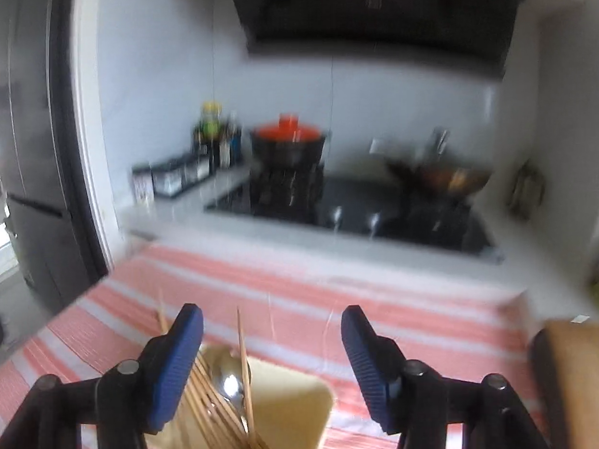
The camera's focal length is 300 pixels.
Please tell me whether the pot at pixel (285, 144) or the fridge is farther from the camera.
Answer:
The fridge
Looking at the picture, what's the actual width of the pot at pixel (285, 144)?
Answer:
Roughly 20.1 cm
